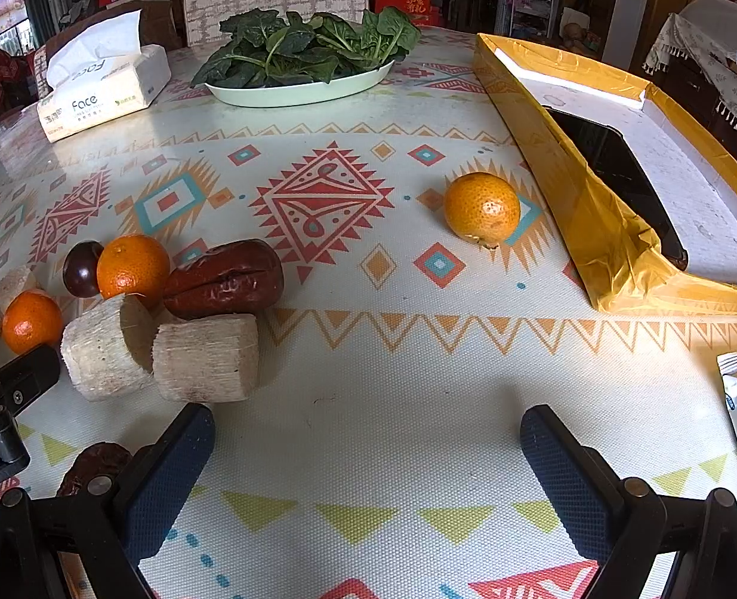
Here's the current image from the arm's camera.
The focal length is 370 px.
From the viewpoint of this photo, the black phone @ [620, 182] is 18 cm away.
How much farther the point at [561, 110] is than the yellow box @ [605, 242] from the camera: 14 cm.
The distance of the yellow box @ [605, 242] from the lone tangerine @ [481, 209] is about 6 cm.
From where the picture was taken, the point at [611, 154] is about 20 cm away.
The z-distance from the camera to the point at [188, 84] is 31 cm.
In terms of distance to the camera, between the point at [281, 209] and the point at [469, 543] the larger belongs to the point at [281, 209].
The lone tangerine @ [481, 209] appears at a camera distance of 14 cm.
Looking through the camera, the point at [117, 202] is about 19 cm away.
